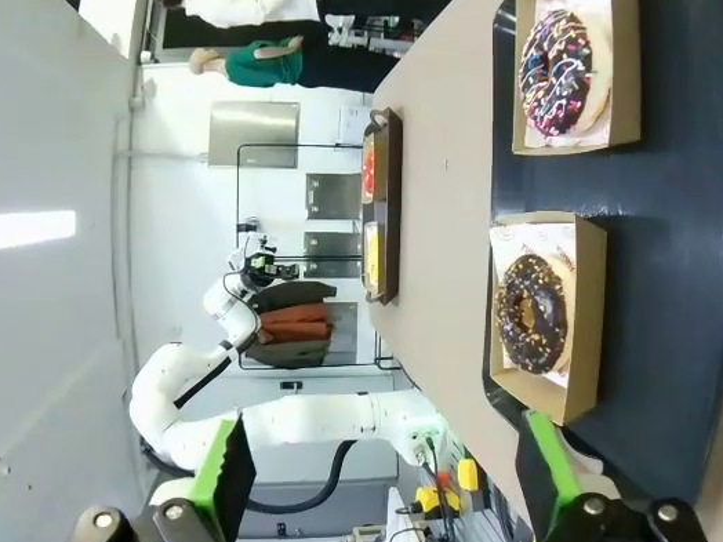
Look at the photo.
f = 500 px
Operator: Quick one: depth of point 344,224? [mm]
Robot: 4568 mm
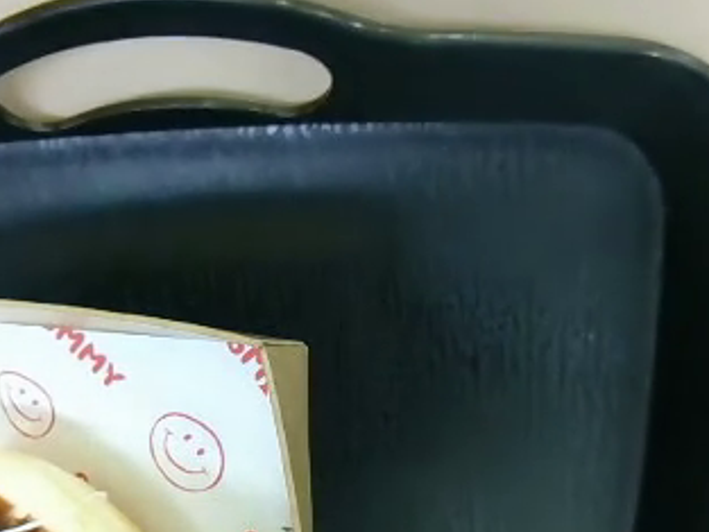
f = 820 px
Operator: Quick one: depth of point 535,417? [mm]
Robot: 211 mm
